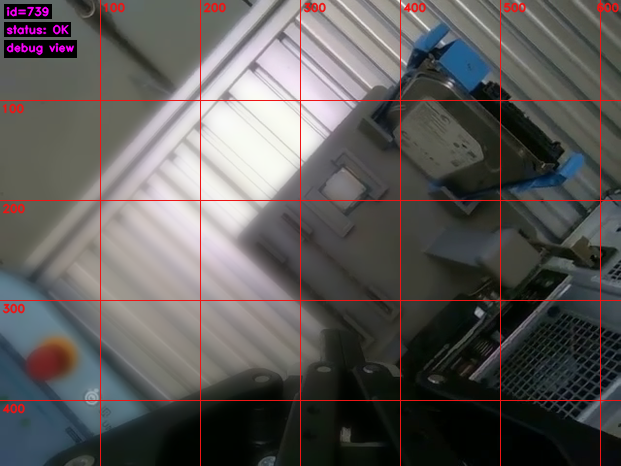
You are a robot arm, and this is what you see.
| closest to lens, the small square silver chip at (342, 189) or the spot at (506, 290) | spot at (506, 290) |
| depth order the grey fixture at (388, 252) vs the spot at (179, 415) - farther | grey fixture at (388, 252) |
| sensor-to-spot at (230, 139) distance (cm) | 37.2 |
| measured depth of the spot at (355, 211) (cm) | 36.8 |
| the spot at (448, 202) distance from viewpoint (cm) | 34.4 |
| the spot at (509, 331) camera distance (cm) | 33.2 |
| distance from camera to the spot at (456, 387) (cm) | 10.5 |
